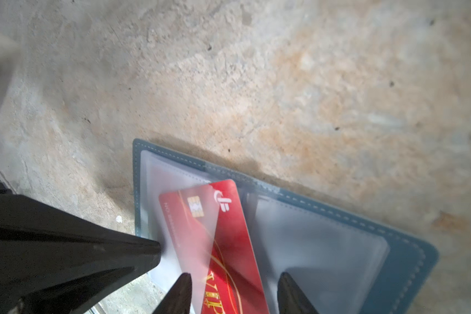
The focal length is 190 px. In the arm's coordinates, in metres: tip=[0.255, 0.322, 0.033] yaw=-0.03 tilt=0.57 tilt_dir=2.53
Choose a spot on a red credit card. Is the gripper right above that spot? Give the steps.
Red credit card: at (234, 308)
Where the gripper would land: (234, 277)
Gap right in the picture ≈ 0.000 m
Gap up in the picture ≈ -0.019 m
Picture right, in the arm's axes = (cos(yaw), sin(yaw)) = (cos(-0.03), sin(-0.03)) = (1.000, -0.030)
Picture up, in the arm's axes = (-sin(yaw), cos(yaw)) = (0.030, 1.000)
Move = gap right * picture right + gap up * picture up = 0.000 * (1.000, -0.030) + (-0.019) * (0.030, 1.000) = (-0.001, -0.019) m
Goal = tip + move = (0.255, 0.322) + (-0.001, -0.019) = (0.254, 0.303) m
Length of the move = sqrt((-0.001)^2 + (-0.019)^2) = 0.019 m
Lined up (within 0.02 m)? 0.019 < 0.02, so yes
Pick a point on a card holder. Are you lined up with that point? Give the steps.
Card holder: at (360, 266)
Where the gripper would land: (234, 277)
Gap right in the picture ≈ 0.057 m
Gap up in the picture ≈ 0.017 m
Picture right, in the arm's axes = (cos(yaw), sin(yaw)) = (cos(-0.03), sin(-0.03)) = (1.000, -0.030)
Picture up, in the arm's axes = (-sin(yaw), cos(yaw)) = (0.030, 1.000)
Move = gap right * picture right + gap up * picture up = 0.057 * (1.000, -0.030) + 0.017 * (0.030, 1.000) = (0.058, 0.015) m
Goal = tip + move = (0.255, 0.322) + (0.058, 0.015) = (0.313, 0.337) m
Length of the move = sqrt(0.058^2 + 0.015^2) = 0.060 m
Lined up (within 0.02 m)? 0.060 >= 0.02, so no
